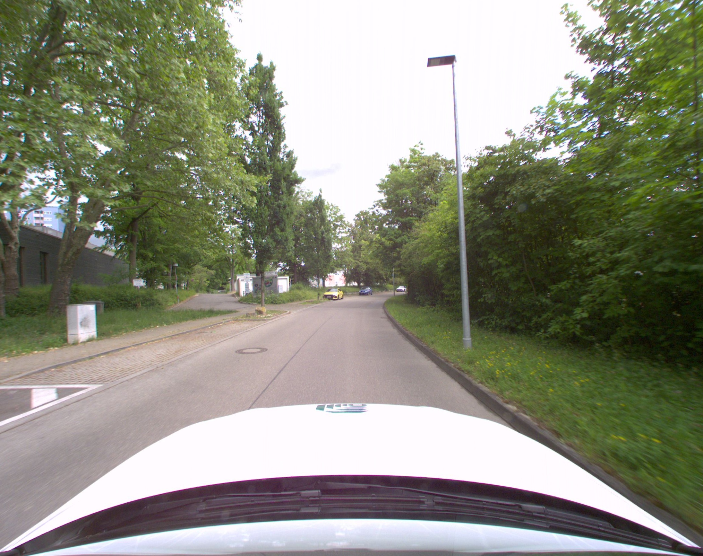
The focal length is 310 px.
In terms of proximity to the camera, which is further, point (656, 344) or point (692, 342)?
point (656, 344)

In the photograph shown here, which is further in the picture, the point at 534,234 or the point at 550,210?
the point at 534,234

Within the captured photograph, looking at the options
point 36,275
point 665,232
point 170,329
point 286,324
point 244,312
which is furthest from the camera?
point 36,275

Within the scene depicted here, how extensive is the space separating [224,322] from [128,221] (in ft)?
62.2

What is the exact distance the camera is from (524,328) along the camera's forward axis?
848cm

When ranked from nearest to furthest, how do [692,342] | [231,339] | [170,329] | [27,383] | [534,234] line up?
[27,383]
[692,342]
[534,234]
[231,339]
[170,329]

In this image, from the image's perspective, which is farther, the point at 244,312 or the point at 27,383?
the point at 244,312

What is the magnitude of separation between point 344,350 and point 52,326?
1201 cm

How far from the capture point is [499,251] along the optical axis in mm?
7922

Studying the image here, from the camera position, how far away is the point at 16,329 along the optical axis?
32.0ft

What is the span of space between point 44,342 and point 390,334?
395 inches

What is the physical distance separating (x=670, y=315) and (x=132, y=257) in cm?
3247

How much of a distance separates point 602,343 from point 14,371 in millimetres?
10821

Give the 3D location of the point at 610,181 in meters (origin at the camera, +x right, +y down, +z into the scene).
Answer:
(4.21, -1.54, 5.34)

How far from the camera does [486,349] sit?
221 inches

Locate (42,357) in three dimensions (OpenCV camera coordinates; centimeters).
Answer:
(-701, 179, 667)

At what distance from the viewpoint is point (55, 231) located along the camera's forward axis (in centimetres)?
3079

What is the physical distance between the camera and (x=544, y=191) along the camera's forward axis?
5.87m

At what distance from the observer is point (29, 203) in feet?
20.3

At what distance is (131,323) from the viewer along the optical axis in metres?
12.9

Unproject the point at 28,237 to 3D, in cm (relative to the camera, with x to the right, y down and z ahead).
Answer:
(-2569, -312, 2354)

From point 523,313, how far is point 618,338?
8.92 feet

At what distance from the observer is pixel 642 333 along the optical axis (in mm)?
6065
